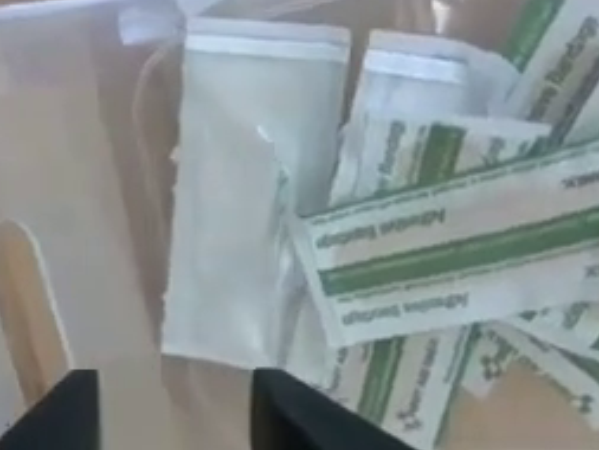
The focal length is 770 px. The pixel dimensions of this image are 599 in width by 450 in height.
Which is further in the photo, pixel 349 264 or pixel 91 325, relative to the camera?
pixel 91 325

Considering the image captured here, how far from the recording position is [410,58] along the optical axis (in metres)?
0.17

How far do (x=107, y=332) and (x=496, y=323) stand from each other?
0.11 meters

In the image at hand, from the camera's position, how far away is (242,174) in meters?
0.20

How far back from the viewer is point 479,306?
7.32 inches

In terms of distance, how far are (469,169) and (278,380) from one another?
88 mm

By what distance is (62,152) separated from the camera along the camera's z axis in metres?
0.22

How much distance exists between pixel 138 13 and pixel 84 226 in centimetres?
6.2

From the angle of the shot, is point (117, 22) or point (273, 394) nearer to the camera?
point (273, 394)

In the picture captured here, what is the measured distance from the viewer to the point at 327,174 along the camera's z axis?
0.19m

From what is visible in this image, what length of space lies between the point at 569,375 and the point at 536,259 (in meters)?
0.03

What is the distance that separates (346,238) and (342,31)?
0.155ft

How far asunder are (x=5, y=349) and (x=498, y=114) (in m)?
0.17

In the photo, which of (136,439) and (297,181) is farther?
(136,439)

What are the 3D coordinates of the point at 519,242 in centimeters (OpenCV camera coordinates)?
(4.5, 0.4, 17.9)

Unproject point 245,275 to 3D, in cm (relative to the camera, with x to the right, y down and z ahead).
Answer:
(-1.4, 1.3, 20.1)

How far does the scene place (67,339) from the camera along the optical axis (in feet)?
0.77

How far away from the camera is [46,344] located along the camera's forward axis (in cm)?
23.7

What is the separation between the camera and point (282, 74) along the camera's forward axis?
0.19 meters

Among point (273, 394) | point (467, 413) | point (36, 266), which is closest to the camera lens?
point (273, 394)

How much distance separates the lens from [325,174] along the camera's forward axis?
0.621 feet

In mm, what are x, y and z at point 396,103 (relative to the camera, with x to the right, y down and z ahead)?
(19, -26, 175)

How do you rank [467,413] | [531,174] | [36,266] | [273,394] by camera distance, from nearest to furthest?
[273,394] → [531,174] → [467,413] → [36,266]
